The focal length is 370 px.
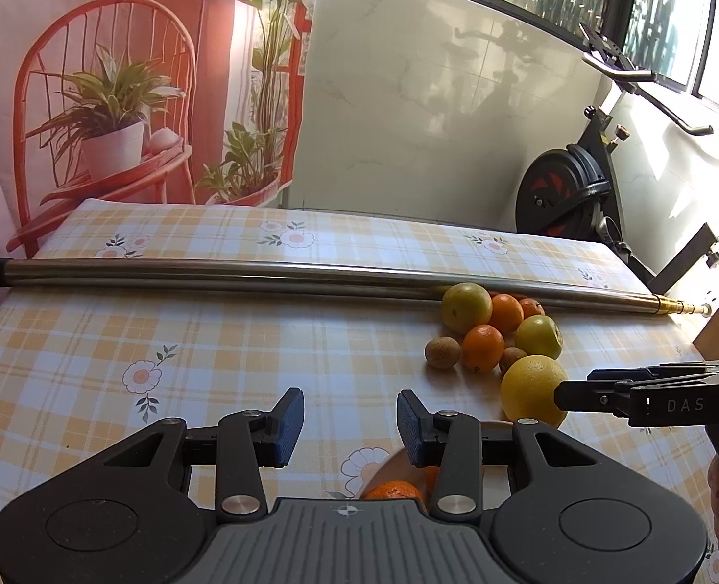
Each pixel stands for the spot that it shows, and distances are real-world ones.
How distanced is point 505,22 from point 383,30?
1.668 ft

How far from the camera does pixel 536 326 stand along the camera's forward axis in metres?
0.297

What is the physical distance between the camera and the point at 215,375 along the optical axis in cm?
24.9

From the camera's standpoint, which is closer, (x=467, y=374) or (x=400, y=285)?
(x=467, y=374)

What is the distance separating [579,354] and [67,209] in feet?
2.511

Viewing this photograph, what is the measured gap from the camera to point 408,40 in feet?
3.621

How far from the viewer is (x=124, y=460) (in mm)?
68

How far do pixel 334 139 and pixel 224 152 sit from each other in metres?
0.574

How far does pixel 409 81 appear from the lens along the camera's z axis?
3.967 feet

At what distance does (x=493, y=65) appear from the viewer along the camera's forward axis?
3.927ft

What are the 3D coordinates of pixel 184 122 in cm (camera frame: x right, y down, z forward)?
(-36.8, -36.7, 65.8)

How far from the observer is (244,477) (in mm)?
67

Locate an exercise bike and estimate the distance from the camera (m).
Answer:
[580,195], 1.054 m

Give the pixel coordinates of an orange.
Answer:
[395,491]

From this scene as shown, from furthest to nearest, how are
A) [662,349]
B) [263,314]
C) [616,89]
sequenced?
[616,89] → [662,349] → [263,314]

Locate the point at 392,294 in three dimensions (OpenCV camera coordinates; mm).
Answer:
(31, 2, 341)

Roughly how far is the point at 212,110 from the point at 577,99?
1.539m

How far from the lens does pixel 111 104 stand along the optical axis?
1.513 ft

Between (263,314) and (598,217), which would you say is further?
(598,217)

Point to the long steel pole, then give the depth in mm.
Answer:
(256, 275), 313 mm
